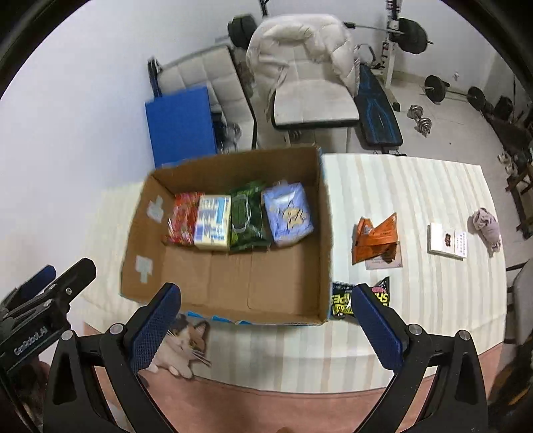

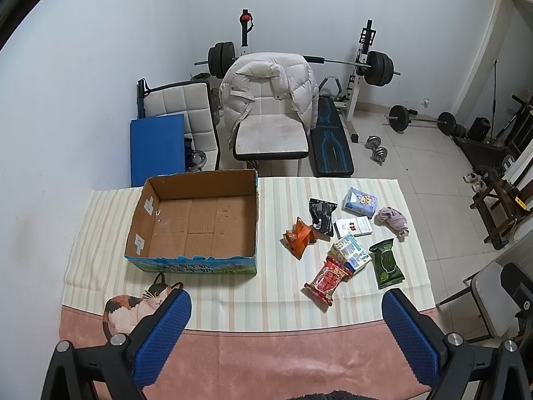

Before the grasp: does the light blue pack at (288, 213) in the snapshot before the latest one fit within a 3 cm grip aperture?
No.
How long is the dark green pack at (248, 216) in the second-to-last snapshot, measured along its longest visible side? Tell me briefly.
Approximately 11.4 cm.
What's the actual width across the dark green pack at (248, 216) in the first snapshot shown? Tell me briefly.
Best guess: 6.1 cm.
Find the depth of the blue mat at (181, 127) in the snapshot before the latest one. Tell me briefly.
Looks like 75.0 cm.
